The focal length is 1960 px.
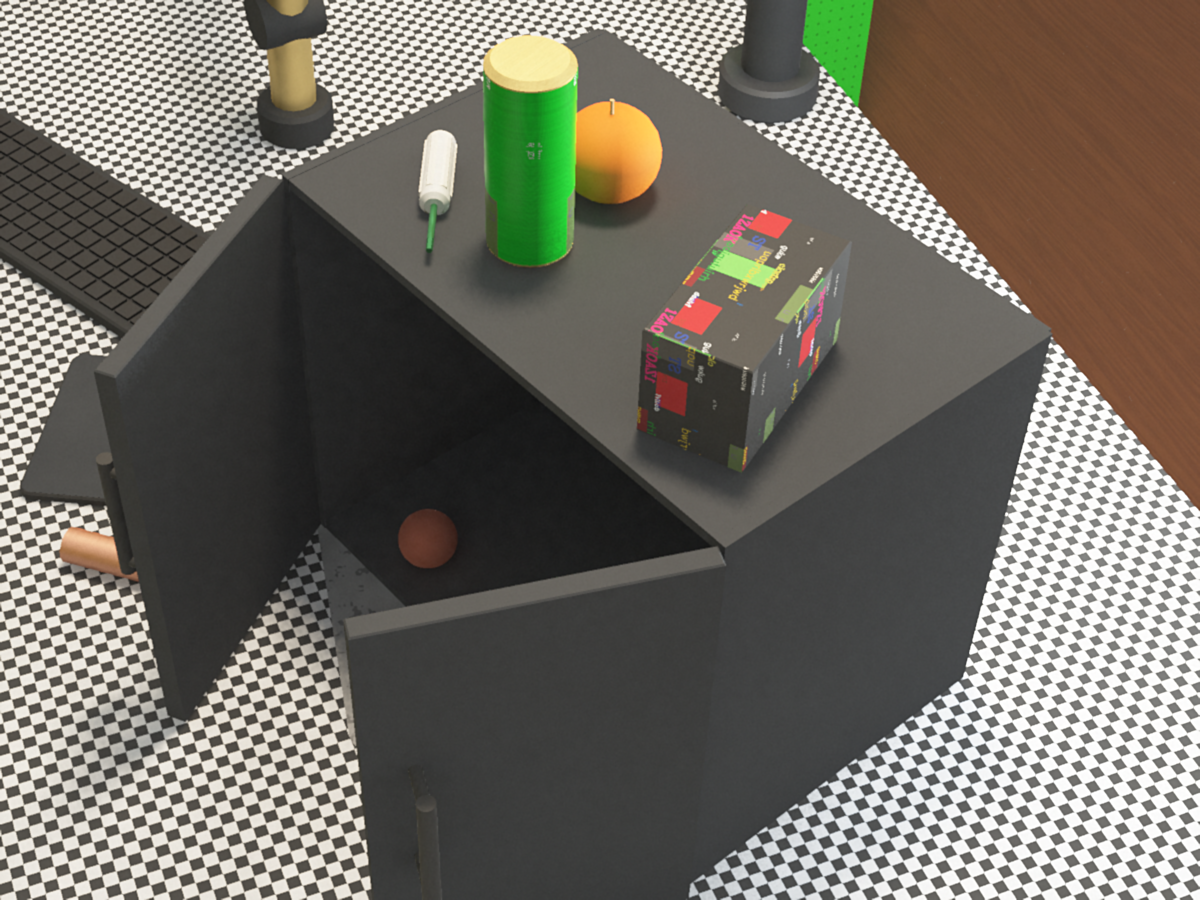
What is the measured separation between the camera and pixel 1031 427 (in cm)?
155.6

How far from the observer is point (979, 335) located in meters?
1.143

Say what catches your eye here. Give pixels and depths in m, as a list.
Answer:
- screwdriver (437, 178): 1.202 m
- box (741, 336): 1.024 m

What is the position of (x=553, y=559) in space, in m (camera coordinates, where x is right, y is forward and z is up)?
(-0.034, 1.434, -0.080)

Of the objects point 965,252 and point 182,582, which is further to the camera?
point 965,252

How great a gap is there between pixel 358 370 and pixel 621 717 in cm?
40.5

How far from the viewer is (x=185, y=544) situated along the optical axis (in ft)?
4.091

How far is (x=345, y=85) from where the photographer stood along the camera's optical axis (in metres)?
1.856

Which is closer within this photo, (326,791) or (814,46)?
(326,791)

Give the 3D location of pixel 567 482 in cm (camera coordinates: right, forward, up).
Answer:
(-2.5, 148.9, -2.5)

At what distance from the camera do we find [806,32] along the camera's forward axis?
289.0 centimetres

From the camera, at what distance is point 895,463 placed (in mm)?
1101

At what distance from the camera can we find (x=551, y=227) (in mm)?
1151

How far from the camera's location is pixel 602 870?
118.9cm

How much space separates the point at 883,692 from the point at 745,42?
75.1cm

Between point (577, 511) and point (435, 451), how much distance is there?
12.2cm

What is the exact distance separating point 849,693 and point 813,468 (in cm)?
24.1

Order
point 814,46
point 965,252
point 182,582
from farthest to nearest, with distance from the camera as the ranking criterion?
1. point 814,46
2. point 965,252
3. point 182,582
